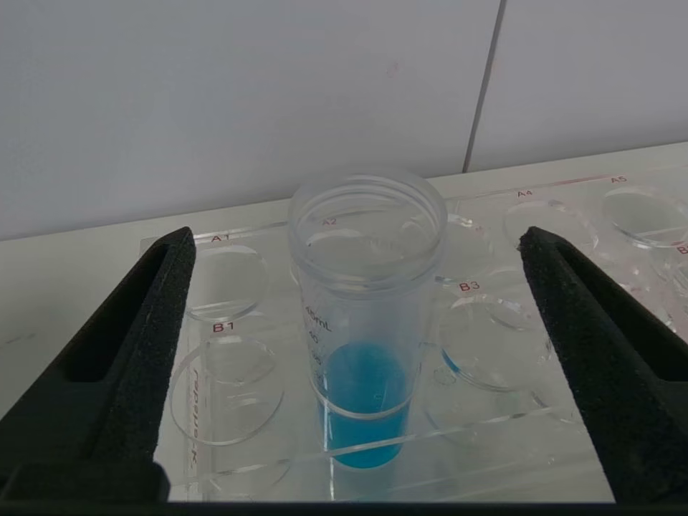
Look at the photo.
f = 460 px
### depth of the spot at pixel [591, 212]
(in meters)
approximately 0.177 m

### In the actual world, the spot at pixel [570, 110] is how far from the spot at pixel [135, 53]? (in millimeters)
approximately 254 mm

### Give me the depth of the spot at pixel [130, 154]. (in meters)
approximately 0.241 m

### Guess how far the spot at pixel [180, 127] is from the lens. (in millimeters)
approximately 238 mm

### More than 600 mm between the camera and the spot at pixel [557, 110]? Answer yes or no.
no

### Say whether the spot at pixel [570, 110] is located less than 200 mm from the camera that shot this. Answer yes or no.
no

